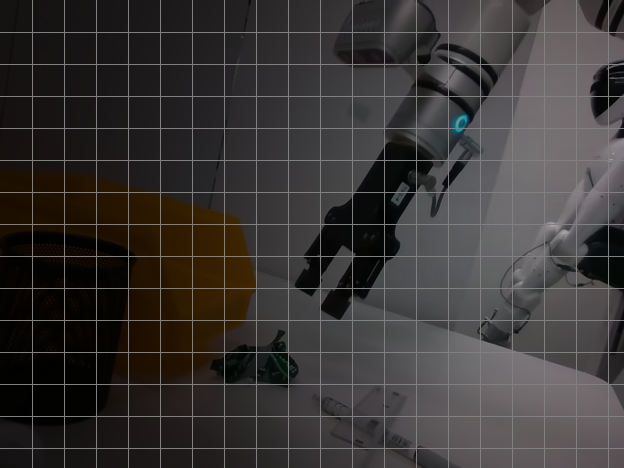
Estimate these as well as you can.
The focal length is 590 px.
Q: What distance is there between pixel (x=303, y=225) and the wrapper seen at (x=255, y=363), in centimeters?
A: roughly 40.0 cm
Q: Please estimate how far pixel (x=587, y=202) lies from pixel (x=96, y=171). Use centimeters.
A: roughly 165.0 cm
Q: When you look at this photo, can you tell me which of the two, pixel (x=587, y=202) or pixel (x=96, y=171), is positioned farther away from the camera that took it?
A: pixel (x=587, y=202)
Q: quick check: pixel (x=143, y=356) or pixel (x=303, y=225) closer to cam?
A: pixel (x=143, y=356)
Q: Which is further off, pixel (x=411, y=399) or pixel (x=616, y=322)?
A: pixel (x=616, y=322)
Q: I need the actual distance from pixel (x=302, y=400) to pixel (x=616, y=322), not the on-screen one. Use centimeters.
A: roughly 200.0 cm
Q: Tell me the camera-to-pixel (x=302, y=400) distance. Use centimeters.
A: roughly 48.8 cm
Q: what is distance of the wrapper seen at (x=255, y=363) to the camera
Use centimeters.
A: roughly 49.9 cm
